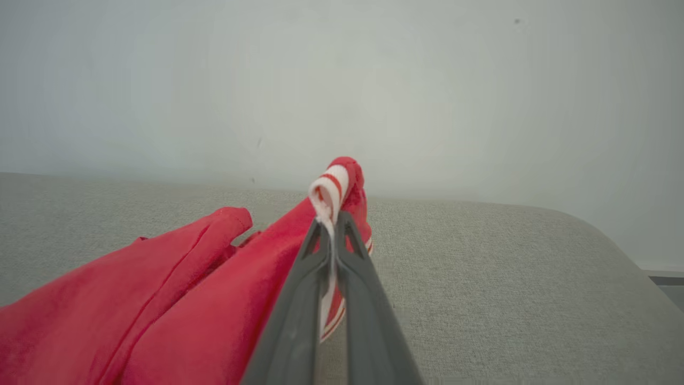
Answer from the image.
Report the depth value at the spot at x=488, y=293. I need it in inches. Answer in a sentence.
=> The camera sees the spot at x=488, y=293 at a depth of 8.9 in.
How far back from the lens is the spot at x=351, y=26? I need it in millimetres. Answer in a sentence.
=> In this image, the depth of the spot at x=351, y=26 is roughly 353 mm.
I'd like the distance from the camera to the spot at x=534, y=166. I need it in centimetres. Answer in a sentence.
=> The distance from the camera to the spot at x=534, y=166 is 44.8 cm.
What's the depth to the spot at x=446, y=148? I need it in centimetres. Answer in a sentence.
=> Looking through the camera, the spot at x=446, y=148 is about 44.4 cm away.
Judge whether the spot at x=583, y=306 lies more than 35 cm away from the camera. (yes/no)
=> no
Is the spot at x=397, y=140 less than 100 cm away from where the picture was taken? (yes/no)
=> yes
